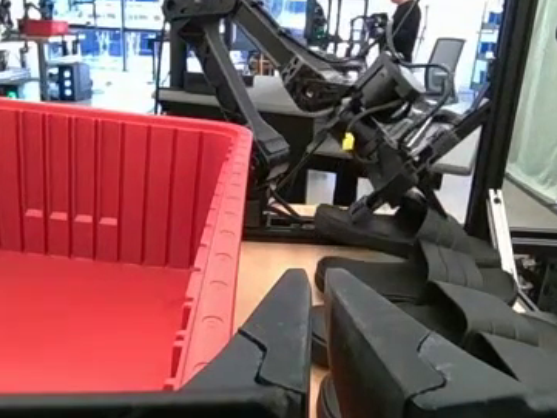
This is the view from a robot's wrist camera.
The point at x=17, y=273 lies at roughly 58 cm from the camera.
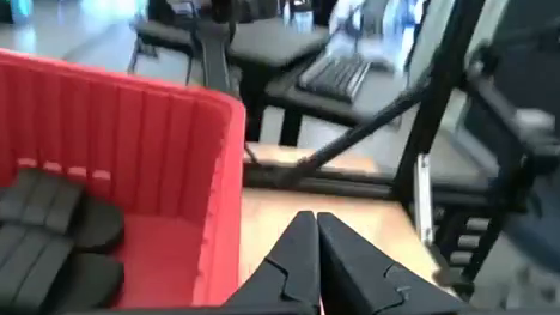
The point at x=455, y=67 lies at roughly 63 cm from the camera.
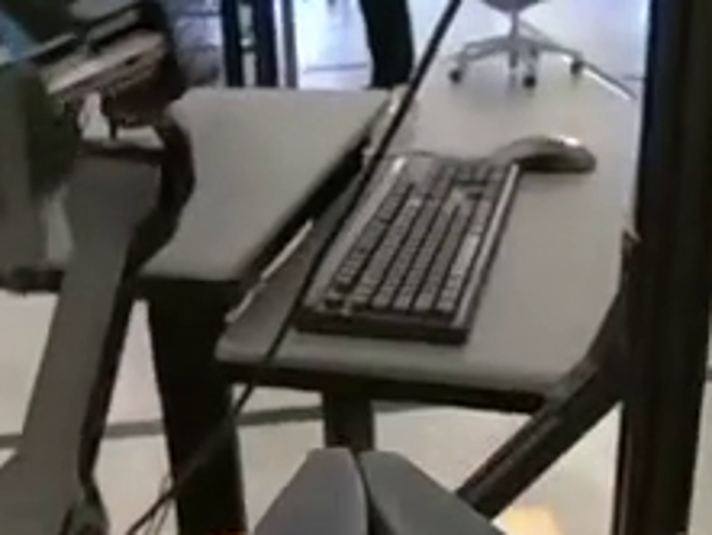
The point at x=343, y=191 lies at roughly 125 cm from the camera.
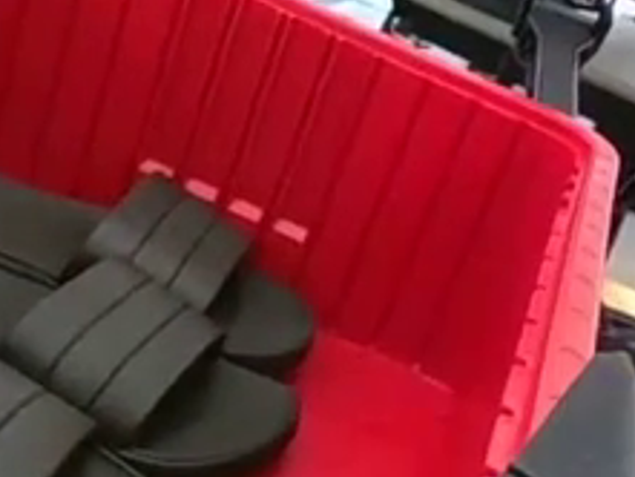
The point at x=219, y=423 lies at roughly 51 cm from the camera.
